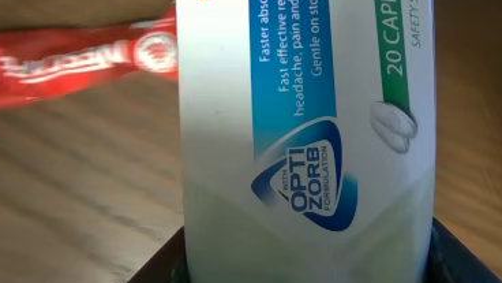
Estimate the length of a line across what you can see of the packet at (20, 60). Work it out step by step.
Actual span: about 2.8 cm
Endpoints: (17, 31), (26, 103)
Span in the image = sqrt((26 - 17)^2 + (103 - 31)^2) = 73 px
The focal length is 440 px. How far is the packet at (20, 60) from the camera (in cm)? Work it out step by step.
Depth = focal length * actual span / span in the image = 440 * 2.8 / 73 = 16.9 cm
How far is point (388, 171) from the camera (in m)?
0.074
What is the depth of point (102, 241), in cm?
17.3
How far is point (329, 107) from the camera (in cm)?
7.3
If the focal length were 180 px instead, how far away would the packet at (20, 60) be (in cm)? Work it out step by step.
Depth = focal length * actual span / span in the image = 180 * 2.8 / 73 = 6.9 cm
